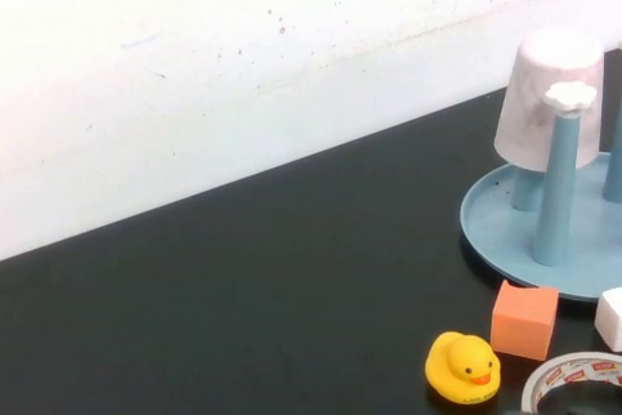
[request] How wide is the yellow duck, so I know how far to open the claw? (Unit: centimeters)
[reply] 4.7
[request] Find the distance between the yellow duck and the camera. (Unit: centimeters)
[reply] 49.8
